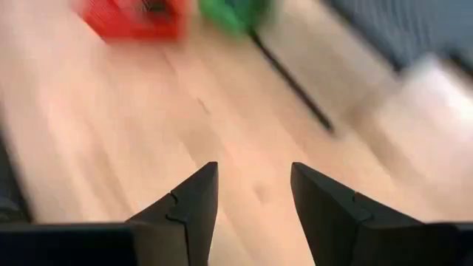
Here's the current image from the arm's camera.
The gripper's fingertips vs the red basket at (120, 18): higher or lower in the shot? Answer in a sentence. In the shot, the gripper's fingertips appear lower than the red basket at (120, 18).
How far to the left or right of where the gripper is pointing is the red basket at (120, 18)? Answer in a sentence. The off-center distance of the red basket at (120, 18) from the gripper centerline is 191 millimetres to the left.
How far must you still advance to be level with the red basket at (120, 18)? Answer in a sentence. The gripper's remaining advance to be level with the red basket at (120, 18) is 318 millimetres.
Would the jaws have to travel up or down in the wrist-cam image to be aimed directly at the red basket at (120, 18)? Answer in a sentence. Going by the hand-eye camera, the hand must shift toward the red basket at (120, 18) up.
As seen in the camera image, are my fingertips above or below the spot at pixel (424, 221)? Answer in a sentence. The fingertips appear above the spot at pixel (424, 221) in the camera image.
